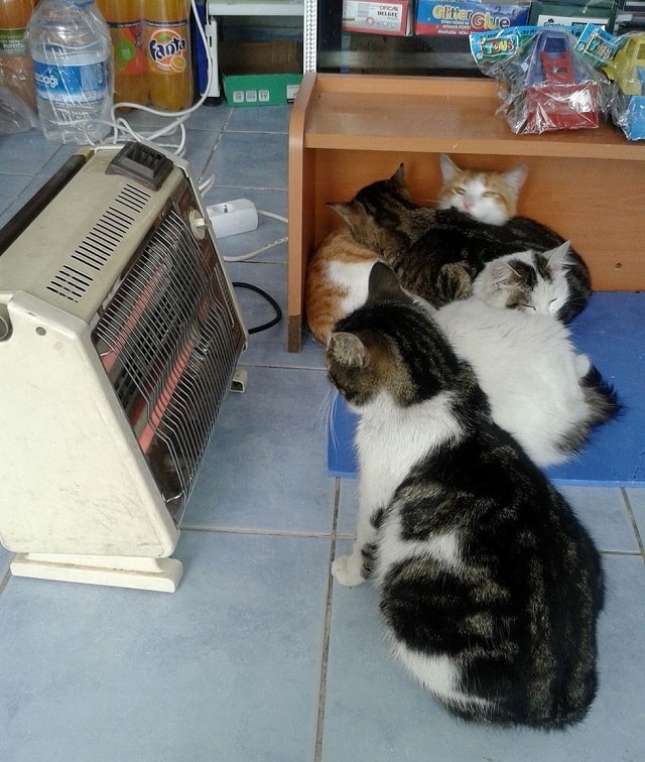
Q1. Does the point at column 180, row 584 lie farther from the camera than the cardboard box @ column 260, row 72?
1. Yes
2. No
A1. 2. No

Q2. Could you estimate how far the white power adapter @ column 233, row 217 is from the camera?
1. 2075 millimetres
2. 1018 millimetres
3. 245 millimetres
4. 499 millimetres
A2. 1. 2075 millimetres

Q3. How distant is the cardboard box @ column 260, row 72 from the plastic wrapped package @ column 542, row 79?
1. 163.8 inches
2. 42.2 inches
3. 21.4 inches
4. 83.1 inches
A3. 2. 42.2 inches

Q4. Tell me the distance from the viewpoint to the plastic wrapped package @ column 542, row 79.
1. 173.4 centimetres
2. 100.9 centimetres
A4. 1. 173.4 centimetres

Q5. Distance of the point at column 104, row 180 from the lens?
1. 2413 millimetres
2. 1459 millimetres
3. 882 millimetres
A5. 2. 1459 millimetres

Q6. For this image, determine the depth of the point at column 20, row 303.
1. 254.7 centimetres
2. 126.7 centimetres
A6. 2. 126.7 centimetres

